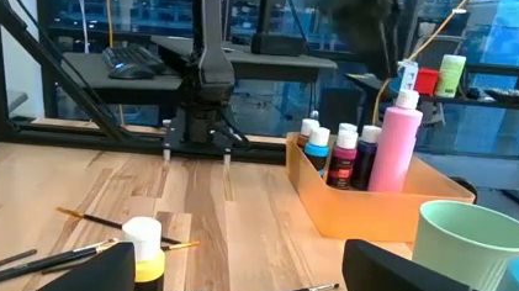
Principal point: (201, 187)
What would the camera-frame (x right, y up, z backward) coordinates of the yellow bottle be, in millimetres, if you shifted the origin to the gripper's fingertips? (-56, -12, -165)
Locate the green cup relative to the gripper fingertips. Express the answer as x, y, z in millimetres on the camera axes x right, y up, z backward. (173, -27, -179)
